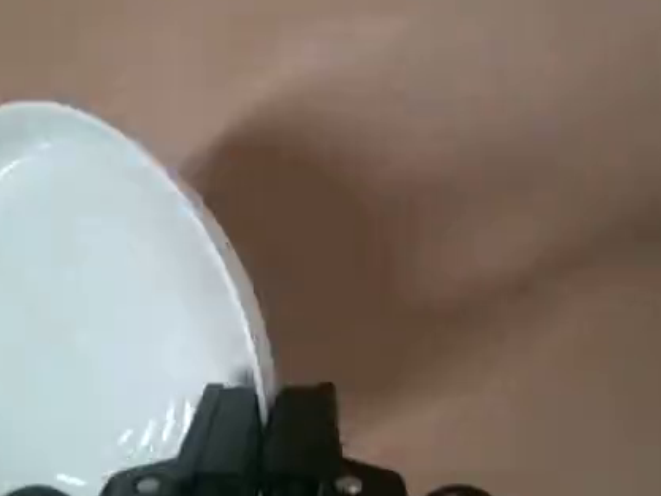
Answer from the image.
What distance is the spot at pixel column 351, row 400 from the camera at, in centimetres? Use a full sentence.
Along the camera's viewing axis, the spot at pixel column 351, row 400 is 35.6 centimetres out.
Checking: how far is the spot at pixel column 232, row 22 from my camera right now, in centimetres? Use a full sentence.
Looking through the camera, the spot at pixel column 232, row 22 is about 33.6 centimetres away.
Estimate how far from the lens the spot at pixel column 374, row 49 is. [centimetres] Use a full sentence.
The distance from the camera to the spot at pixel column 374, row 49 is 32.1 centimetres.
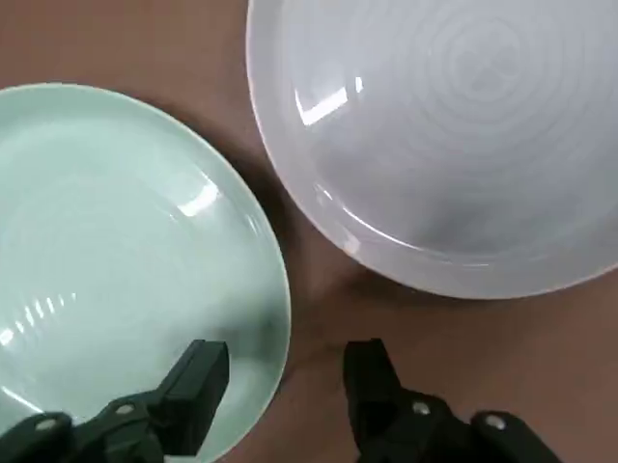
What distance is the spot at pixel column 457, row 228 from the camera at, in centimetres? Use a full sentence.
Along the camera's viewing axis, the spot at pixel column 457, row 228 is 16.2 centimetres out.
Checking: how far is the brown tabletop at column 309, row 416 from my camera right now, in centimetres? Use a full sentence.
Looking through the camera, the brown tabletop at column 309, row 416 is about 18.7 centimetres away.
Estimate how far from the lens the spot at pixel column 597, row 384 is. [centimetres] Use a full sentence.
The distance from the camera to the spot at pixel column 597, row 384 is 17.4 centimetres.
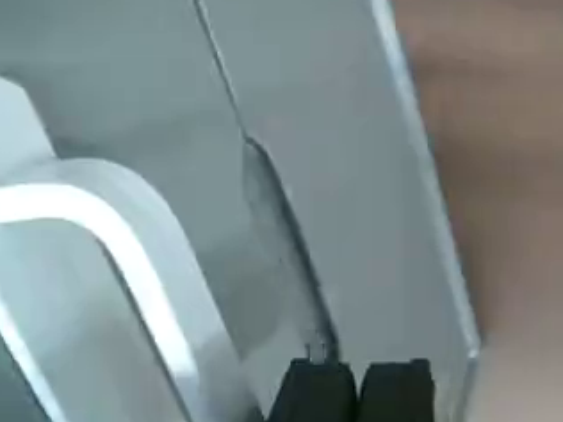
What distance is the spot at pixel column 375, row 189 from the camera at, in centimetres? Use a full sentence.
Along the camera's viewing axis, the spot at pixel column 375, row 189 is 32.3 centimetres out.
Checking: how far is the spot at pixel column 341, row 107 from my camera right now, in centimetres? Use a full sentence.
Looking through the camera, the spot at pixel column 341, row 107 is about 30.0 centimetres away.
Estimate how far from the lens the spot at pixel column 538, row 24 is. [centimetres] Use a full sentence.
The distance from the camera to the spot at pixel column 538, row 24 is 32.8 centimetres.
